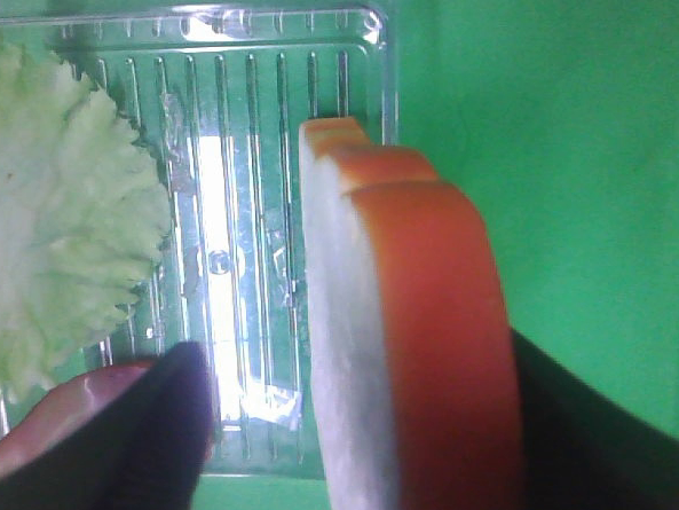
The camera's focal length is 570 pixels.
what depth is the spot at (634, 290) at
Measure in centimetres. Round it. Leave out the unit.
22

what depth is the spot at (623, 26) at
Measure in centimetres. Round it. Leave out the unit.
19

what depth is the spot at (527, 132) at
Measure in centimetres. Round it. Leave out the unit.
20

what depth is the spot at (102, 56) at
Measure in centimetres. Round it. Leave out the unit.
20

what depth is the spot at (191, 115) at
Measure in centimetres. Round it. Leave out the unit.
21

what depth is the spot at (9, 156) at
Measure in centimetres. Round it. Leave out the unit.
18

